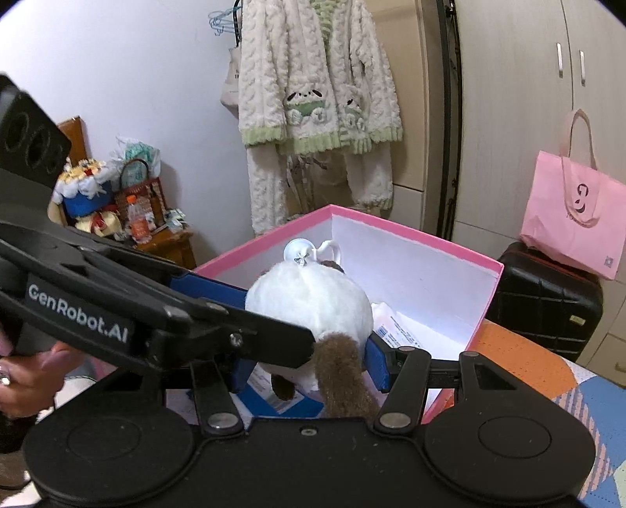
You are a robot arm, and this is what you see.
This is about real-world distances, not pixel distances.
- how far apart point (214, 261) and point (114, 118)
A rough figure will do. Reply in plain English.
- Going straight from point (214, 261) to point (114, 118) covers 1165 millimeters.
- Distance of point (195, 41) from the lens? A rough figure will do. Reply in plain English.
- Relative to the camera, point (195, 41) sits at a depth of 928 millimeters.
- In terms of distance to the camera, which is greater: point (220, 397) or point (553, 286)? Reply in plain English.
- Comparing point (220, 397) with point (553, 286), the object at greater depth is point (553, 286).
- Distance of point (214, 261) from the lens? A rough figure will do. Reply in plain English.
- Seen from the camera, point (214, 261) lies at a depth of 243 millimeters.
